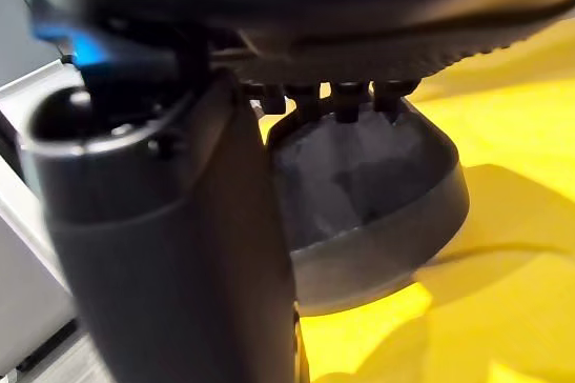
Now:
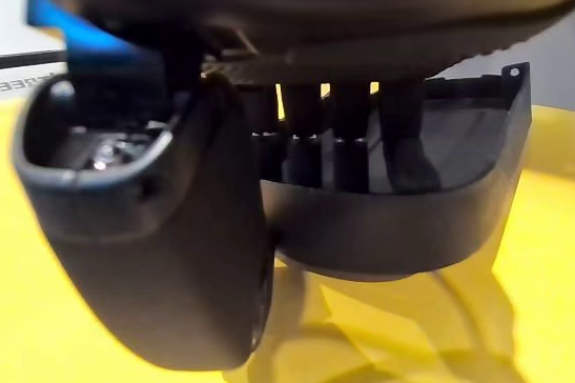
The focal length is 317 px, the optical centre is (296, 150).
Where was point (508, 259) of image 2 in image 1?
out of view
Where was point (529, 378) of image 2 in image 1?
out of view
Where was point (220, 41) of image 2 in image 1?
on the gripper
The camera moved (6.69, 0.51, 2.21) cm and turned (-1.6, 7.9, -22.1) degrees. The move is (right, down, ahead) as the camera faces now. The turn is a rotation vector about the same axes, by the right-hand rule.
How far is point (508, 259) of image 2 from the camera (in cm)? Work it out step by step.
Same point in image 1: out of view, so can't triangulate
Estimated depth: about 15.4 cm
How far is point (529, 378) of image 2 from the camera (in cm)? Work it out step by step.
Same point in image 1: out of view, so can't triangulate
Estimated depth: about 10.6 cm
